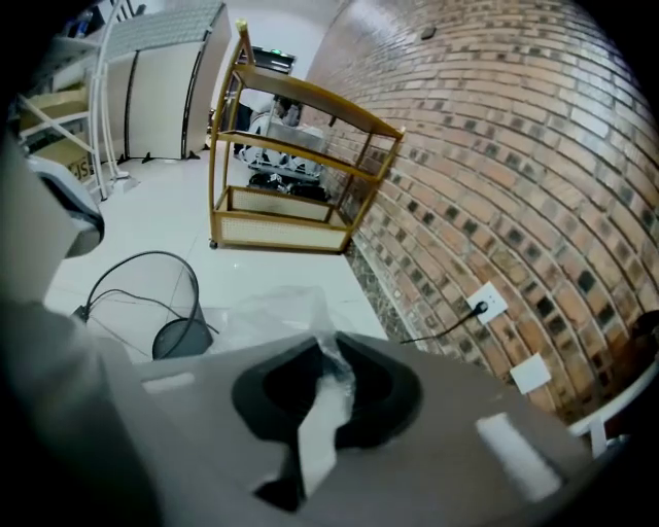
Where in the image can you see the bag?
[324,413]

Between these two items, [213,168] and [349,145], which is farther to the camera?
[349,145]

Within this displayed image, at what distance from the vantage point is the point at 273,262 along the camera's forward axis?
2.230ft

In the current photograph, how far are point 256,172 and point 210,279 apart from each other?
100.6 cm

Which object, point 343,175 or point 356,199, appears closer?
point 356,199

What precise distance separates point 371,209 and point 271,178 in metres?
0.81

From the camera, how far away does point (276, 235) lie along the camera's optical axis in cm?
66.2

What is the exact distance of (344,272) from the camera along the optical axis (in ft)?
2.69

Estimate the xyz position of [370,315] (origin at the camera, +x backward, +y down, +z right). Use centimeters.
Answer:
(-66.3, 25.5, 17.1)

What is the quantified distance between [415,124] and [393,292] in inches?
29.19

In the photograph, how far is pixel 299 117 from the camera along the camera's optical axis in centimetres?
263.7

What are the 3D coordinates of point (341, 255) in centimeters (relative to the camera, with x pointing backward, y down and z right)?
(-91.8, -1.7, 5.5)

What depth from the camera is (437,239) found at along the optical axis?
0.47m

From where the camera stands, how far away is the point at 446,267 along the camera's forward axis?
433 mm

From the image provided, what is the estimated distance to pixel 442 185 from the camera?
17.29 inches

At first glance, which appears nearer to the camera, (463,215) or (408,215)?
(463,215)

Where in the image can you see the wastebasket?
(166, 304)

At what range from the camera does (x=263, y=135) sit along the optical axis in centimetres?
95.6

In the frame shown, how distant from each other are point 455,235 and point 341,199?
0.67m
